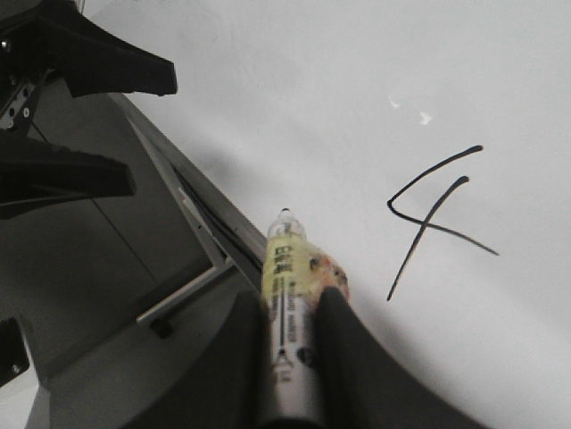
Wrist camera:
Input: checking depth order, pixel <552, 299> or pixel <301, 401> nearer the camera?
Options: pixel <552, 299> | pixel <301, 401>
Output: pixel <301, 401>
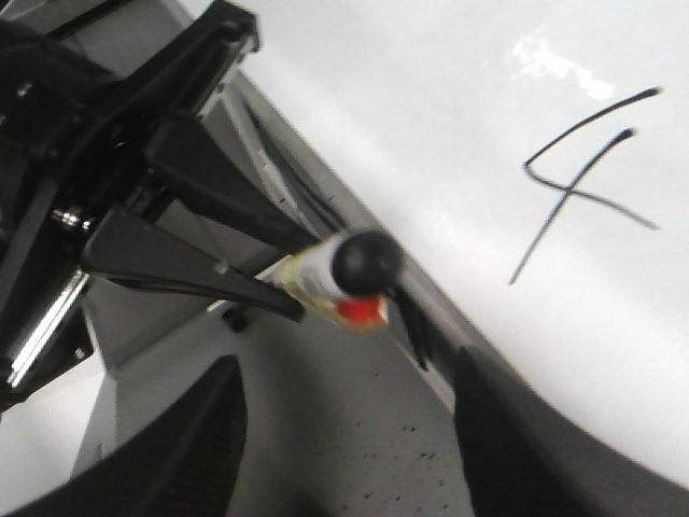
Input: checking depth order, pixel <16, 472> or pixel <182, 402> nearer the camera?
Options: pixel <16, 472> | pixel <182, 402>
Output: pixel <182, 402>
